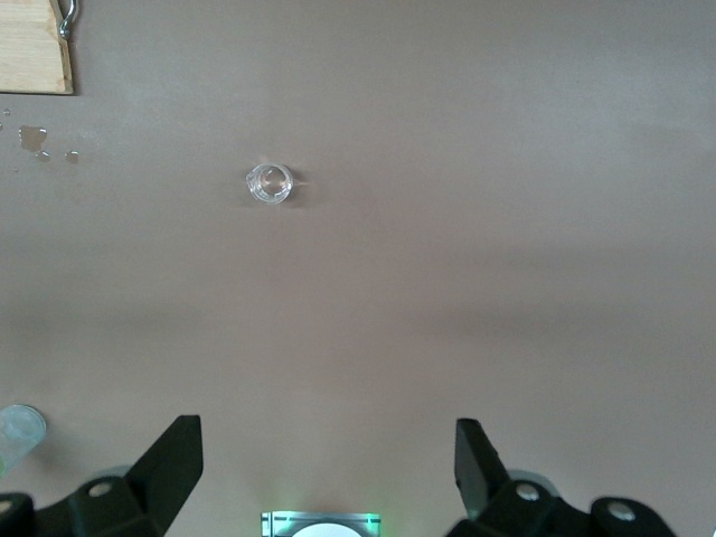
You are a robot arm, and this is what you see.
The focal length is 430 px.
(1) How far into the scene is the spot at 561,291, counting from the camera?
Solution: Roughly 616 mm from the viewpoint.
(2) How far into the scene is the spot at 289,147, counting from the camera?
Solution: Roughly 555 mm from the viewpoint.
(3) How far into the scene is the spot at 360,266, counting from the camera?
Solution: Roughly 601 mm from the viewpoint.
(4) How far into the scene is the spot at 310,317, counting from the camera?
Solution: Roughly 619 mm from the viewpoint.
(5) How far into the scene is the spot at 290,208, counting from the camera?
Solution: Roughly 577 mm from the viewpoint.
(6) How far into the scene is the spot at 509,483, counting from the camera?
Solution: Roughly 109 mm from the viewpoint.
